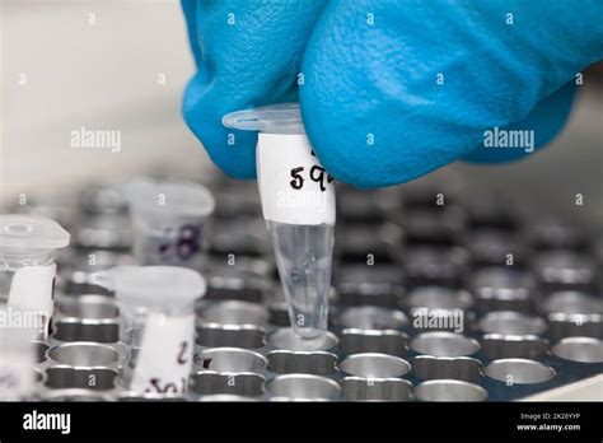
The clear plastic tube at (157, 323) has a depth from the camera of 24 centimetres.
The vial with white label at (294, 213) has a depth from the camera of 24 centimetres.
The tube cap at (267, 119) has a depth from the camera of 24 centimetres.
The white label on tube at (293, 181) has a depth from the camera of 24 centimetres.
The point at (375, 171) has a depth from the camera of 24 centimetres.
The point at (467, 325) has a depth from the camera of 28 centimetres.
